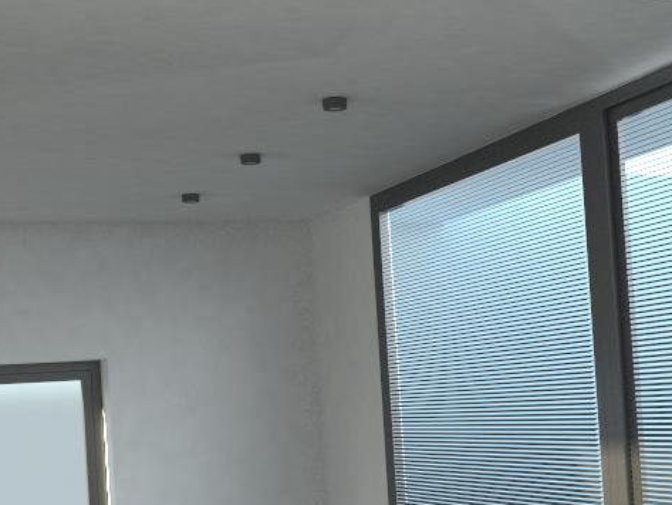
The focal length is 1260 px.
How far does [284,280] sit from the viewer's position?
6973 mm

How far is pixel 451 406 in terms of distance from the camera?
5.45 meters

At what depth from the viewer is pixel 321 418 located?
22.6ft

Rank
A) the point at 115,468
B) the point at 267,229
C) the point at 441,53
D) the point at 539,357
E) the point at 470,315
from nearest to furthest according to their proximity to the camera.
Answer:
the point at 441,53 < the point at 539,357 < the point at 470,315 < the point at 115,468 < the point at 267,229

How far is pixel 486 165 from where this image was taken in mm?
5104

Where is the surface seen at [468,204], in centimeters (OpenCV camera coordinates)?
(55, -20, 529)

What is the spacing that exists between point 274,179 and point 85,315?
1.51 meters

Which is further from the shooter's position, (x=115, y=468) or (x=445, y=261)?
(x=115, y=468)

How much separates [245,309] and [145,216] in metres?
0.77

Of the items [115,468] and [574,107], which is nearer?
[574,107]

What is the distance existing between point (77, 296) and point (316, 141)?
2.20 m

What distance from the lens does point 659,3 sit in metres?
3.34

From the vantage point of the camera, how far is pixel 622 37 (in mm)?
3647

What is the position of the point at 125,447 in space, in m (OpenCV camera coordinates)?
(-1.09, 1.01, 6.54)

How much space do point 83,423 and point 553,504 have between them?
2984 millimetres

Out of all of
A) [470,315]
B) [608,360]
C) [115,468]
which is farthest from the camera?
[115,468]

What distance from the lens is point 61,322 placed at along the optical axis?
6.51 metres

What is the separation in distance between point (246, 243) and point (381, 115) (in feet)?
8.39

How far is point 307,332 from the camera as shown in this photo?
6.98 meters

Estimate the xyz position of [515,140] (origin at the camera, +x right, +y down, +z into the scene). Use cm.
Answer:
(69, -43, 489)

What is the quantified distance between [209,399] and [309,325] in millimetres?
700

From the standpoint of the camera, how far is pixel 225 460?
6715mm
